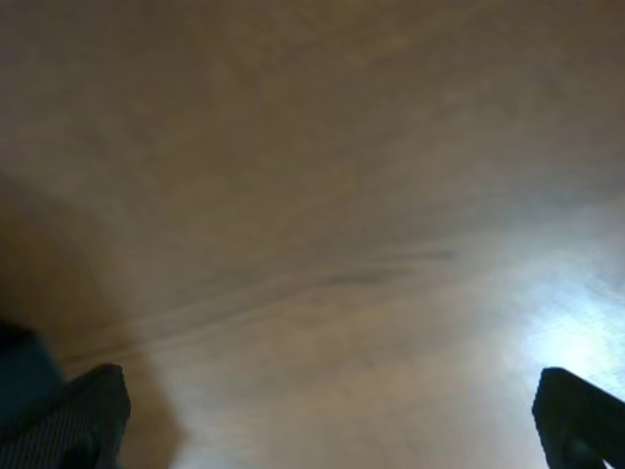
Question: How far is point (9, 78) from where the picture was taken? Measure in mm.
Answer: ~283 millimetres.

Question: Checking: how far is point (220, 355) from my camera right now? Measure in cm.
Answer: ~32 centimetres.

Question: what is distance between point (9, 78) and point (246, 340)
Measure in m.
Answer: ~0.24 metres.

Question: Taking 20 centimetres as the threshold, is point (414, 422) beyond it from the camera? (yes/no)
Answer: Yes.

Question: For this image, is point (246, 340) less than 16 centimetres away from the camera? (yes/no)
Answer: No.

